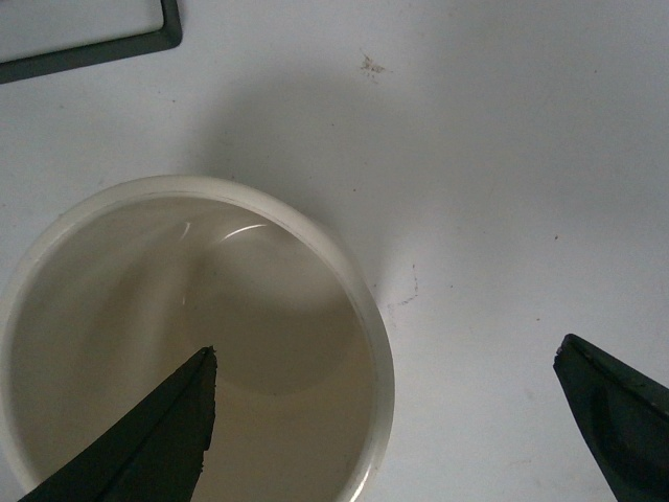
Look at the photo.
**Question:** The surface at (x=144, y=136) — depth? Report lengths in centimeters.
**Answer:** It's roughly 17.8 cm from the lens.

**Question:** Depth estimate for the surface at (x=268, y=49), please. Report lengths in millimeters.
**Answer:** It's about 172 mm away.

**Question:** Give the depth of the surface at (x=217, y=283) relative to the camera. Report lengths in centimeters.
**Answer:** Roughly 18.0 cm from the viewpoint.

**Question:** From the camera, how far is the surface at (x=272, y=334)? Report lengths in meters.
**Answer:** Depth: 0.180 m.

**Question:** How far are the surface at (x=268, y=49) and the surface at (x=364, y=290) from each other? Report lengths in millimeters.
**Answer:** Around 129 mm, point to point.

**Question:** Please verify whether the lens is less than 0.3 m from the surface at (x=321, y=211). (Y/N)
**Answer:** Y.

